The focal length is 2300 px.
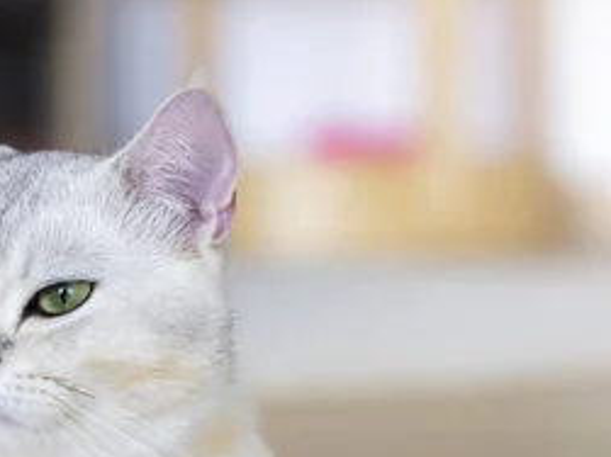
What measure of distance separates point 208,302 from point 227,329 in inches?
1.1

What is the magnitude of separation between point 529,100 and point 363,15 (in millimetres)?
521

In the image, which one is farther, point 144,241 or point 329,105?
point 329,105

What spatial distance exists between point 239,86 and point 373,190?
0.76 metres

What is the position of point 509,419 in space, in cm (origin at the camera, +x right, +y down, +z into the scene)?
(25, 23, 282)

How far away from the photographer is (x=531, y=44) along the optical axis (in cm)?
594

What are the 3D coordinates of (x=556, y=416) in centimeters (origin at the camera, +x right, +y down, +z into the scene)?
(31, 23, 284)

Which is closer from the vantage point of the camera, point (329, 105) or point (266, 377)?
point (266, 377)

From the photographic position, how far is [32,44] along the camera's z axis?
517 centimetres

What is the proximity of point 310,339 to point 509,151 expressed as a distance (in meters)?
2.53

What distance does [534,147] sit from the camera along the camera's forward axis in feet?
19.7

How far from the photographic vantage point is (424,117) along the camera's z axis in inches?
219

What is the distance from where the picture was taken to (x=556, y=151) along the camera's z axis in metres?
6.11

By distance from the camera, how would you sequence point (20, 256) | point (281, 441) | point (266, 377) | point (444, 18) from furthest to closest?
point (444, 18), point (266, 377), point (281, 441), point (20, 256)

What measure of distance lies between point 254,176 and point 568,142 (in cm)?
94

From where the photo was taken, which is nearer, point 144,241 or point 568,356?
point 144,241

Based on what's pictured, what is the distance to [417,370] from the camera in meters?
3.32

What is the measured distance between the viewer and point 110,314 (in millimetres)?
1321

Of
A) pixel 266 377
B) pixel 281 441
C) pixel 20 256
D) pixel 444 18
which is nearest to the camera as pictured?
pixel 20 256

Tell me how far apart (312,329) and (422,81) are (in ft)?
6.28

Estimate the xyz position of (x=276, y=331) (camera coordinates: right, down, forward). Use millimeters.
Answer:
(-47, 165, 3677)

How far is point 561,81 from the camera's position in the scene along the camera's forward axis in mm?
6073

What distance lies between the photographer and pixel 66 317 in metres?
1.31
